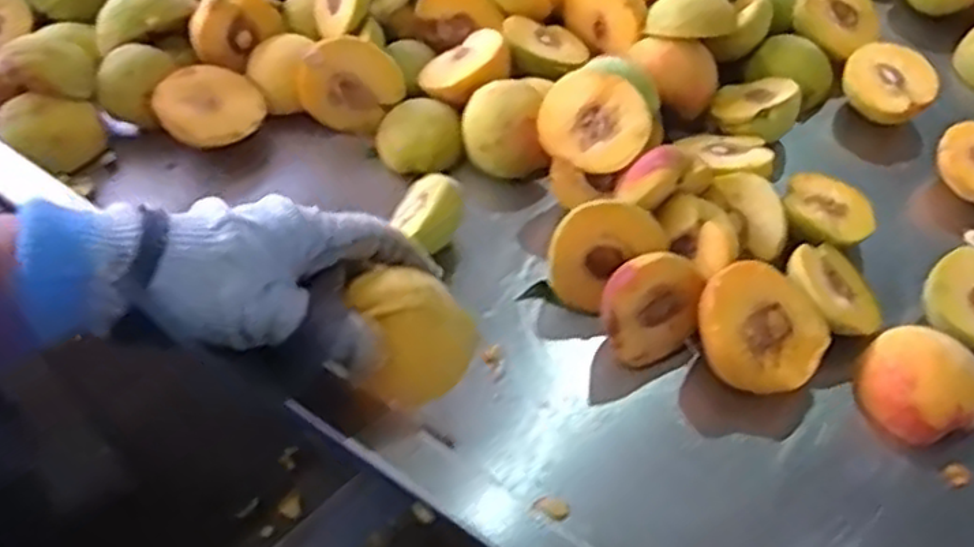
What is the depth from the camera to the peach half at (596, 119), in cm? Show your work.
Opposite edges: (536, 121), (656, 121)
True span across the line of sight ~ 7.6 cm
Span in pixels = 656 - 536 = 120 px
Focal length ~ 860 px
Depth = focal length * true span / span in pixels = 860 * 7.6 / 120 = 54.5 cm
